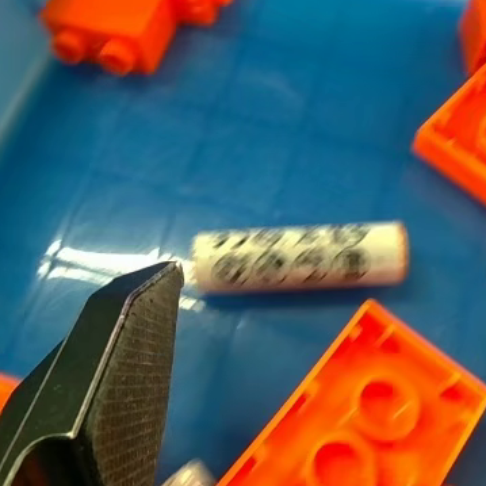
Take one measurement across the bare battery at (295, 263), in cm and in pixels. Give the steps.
Physical size ≈ 1.6 cm
Edge pixels: (294, 226), (297, 289)
Apparent size = √((297 − 294)² + (289 − 226)²) = 63 px
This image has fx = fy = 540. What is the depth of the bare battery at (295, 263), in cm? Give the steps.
Depth = focal length × physical size / apparent size = 540 × 1.6 / 63 = 13.7 cm
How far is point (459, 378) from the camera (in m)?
0.11
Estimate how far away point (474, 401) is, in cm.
11.1
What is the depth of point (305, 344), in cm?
13.2
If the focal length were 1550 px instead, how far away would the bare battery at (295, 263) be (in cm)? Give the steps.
Depth = focal length × physical size / apparent size = 1550 × 1.6 / 63 = 39.4 cm
